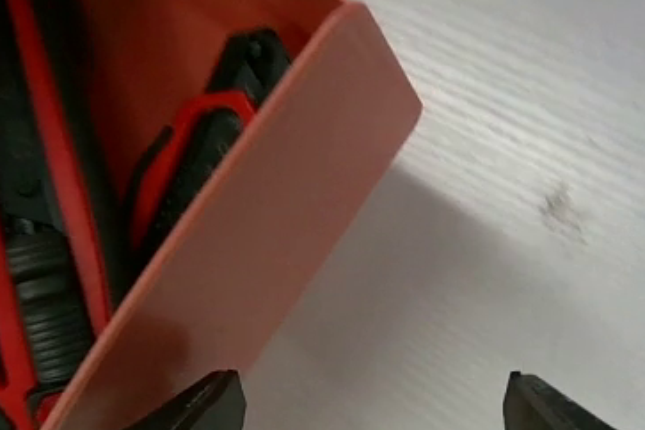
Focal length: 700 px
**What is the remaining forward travel for the fingers to reach the orange-red drawer at [253, 240]?
[A] 5.0 cm
[B] 2.7 cm**
B

**teleop check: sideways distance from claw to the orange-red drawer at [253, 240]?
[A] left: 2.6 cm
[B] right: 2.6 cm**
A

